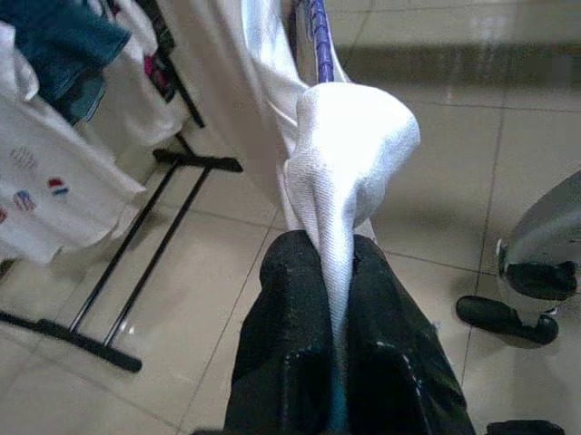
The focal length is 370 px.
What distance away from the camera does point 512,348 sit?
0.768 metres

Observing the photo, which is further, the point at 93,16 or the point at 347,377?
the point at 93,16

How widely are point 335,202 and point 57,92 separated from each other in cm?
86.6

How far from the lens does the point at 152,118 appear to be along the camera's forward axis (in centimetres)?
101.3

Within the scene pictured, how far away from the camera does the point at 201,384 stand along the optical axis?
2.883 ft

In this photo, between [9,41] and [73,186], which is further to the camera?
[73,186]

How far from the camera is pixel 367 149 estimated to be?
0.084 metres

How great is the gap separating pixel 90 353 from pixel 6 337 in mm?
317

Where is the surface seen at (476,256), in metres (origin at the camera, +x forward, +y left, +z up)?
(0.890, -0.437, -0.090)

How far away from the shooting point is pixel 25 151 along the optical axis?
734 mm

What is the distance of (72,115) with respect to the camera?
78.8 centimetres

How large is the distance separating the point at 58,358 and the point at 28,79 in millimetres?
742

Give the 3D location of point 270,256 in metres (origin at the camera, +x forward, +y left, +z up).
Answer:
(0.081, 0.005, -0.008)

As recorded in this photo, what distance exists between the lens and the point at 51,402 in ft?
3.075

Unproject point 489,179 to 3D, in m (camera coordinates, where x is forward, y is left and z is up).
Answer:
(0.983, -0.520, 0.105)

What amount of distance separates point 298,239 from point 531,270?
52.8 cm

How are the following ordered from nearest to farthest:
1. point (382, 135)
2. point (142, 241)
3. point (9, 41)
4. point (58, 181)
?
point (382, 135)
point (9, 41)
point (58, 181)
point (142, 241)

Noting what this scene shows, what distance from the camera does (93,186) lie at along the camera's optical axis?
84.3 centimetres

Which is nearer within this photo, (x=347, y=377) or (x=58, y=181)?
(x=347, y=377)

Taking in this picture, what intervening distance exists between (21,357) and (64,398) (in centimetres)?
21.5

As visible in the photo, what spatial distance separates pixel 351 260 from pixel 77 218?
0.977 metres

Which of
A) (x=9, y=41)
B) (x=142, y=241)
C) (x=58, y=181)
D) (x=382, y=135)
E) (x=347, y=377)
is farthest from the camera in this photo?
(x=142, y=241)

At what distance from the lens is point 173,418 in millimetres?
854
